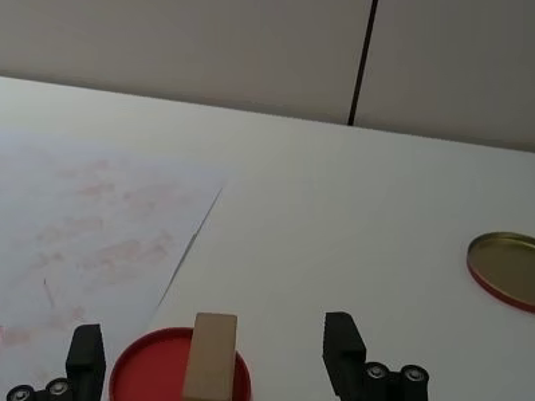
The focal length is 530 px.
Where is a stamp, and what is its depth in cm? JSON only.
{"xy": [211, 377], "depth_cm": 19.9}
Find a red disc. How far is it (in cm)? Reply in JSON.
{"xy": [141, 380], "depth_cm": 24.7}
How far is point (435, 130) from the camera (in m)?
0.45
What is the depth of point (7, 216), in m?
0.35
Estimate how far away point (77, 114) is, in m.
0.47
